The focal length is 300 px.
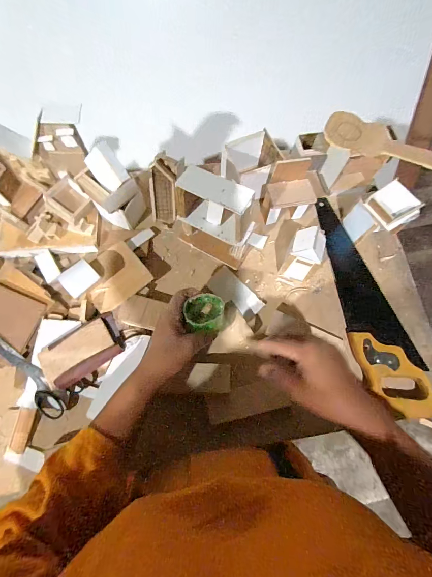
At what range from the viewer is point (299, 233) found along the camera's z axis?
0.468 meters

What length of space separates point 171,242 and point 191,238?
0.132 ft

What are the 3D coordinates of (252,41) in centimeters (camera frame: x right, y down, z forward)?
(11.2, -75.7, 90.9)

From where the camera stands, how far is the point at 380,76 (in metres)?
0.896

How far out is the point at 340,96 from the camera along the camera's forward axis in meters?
0.950

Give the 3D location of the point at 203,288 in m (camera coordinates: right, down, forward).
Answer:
(-0.022, 0.000, 0.511)

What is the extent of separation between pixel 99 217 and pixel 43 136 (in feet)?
0.479

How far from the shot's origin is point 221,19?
872mm

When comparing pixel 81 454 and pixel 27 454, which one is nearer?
pixel 81 454

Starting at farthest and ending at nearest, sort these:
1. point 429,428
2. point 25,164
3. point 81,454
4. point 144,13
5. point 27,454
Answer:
point 429,428 > point 144,13 > point 25,164 > point 27,454 > point 81,454

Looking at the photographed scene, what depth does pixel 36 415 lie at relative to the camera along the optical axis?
434mm

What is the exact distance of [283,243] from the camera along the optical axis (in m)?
0.546

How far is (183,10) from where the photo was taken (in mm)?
839

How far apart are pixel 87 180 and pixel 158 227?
140mm

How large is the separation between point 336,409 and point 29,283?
466 millimetres

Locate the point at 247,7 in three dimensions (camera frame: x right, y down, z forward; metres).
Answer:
(0.092, -0.823, 0.870)

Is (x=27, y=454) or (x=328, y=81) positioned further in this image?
(x=328, y=81)

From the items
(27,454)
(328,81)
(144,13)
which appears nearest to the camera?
(27,454)

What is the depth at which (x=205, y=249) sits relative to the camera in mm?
527

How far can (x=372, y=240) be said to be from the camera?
1.783ft

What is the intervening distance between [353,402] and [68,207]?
519 millimetres

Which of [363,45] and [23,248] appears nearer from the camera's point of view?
[23,248]

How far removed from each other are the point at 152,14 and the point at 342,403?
106.9 cm
